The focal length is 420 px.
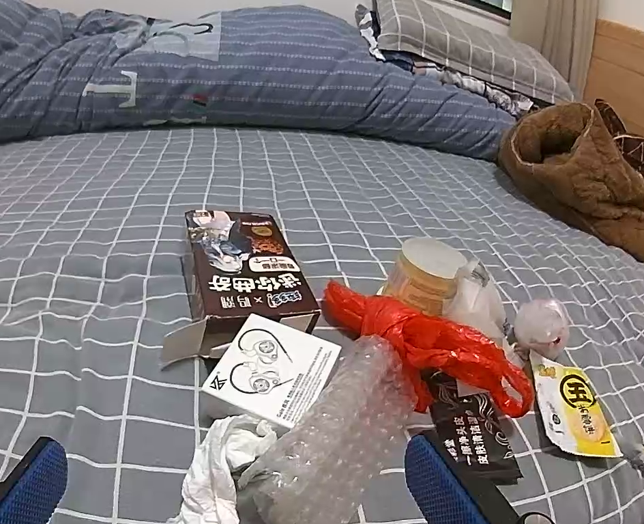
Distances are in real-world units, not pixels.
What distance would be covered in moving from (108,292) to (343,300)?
217mm

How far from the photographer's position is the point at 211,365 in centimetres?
30.3

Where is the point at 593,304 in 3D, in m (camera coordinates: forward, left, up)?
(0.500, -0.386, -0.040)

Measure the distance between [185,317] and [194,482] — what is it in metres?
0.17

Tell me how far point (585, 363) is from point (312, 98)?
2.485ft

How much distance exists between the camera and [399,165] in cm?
86.0

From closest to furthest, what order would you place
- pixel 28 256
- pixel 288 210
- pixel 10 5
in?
pixel 28 256 < pixel 288 210 < pixel 10 5

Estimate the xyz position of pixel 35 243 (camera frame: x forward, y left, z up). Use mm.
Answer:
(410, 331, 33)

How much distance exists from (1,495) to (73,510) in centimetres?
16.3

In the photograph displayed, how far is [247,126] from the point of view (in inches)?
37.54

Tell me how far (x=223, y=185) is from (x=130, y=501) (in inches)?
19.91

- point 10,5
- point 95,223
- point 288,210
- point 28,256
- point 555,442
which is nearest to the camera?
point 555,442

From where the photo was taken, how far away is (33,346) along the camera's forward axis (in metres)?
0.28

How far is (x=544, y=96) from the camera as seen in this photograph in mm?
1043

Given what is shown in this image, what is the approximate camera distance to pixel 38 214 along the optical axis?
0.48 metres

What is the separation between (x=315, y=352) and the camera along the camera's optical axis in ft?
0.89

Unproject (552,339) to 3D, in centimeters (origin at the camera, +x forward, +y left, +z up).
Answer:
(35.4, -22.4, -6.2)

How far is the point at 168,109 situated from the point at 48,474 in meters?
0.91

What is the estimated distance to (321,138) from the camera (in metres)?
0.94

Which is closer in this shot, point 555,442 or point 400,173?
point 555,442

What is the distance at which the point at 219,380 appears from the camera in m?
0.25

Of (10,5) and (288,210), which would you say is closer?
(288,210)

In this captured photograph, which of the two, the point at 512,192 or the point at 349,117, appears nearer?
the point at 512,192
